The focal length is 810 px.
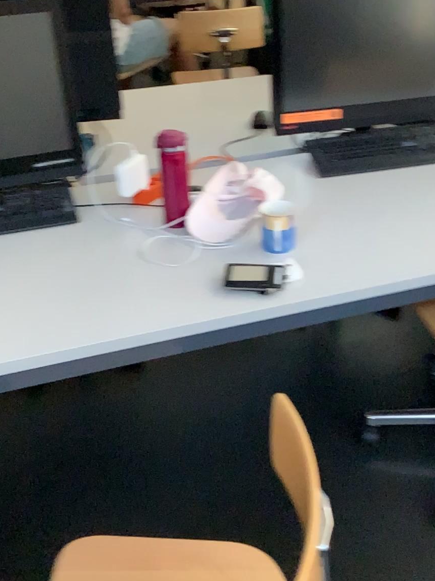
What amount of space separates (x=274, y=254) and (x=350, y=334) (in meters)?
1.08

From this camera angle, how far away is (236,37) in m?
3.51

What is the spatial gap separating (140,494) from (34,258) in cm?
73

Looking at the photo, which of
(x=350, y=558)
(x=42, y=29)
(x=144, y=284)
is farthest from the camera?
(x=350, y=558)

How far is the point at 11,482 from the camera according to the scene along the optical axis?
7.13 ft

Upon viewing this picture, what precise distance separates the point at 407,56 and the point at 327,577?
49.6 inches

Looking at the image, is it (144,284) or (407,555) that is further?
(407,555)

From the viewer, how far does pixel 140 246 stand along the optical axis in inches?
68.3

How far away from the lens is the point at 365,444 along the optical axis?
225cm

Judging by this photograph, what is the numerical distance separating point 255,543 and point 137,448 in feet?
1.60

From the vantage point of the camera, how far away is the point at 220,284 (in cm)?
159

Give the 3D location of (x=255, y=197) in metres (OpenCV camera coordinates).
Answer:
(0.09, -0.21, 1.82)

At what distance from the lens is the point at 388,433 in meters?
2.28

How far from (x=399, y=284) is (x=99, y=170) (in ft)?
2.74

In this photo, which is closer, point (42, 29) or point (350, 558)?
point (42, 29)

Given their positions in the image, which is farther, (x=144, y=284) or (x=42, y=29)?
(x=42, y=29)

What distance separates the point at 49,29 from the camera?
179 centimetres

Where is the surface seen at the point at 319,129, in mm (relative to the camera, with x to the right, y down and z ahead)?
(268, -424, 2090)

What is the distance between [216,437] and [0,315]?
950 mm

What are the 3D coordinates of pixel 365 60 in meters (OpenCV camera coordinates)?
(0.37, -0.58, 1.97)

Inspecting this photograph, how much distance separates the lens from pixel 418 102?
7.02ft

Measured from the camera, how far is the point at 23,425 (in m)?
2.36

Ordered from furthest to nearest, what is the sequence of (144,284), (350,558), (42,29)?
(350,558) > (42,29) > (144,284)
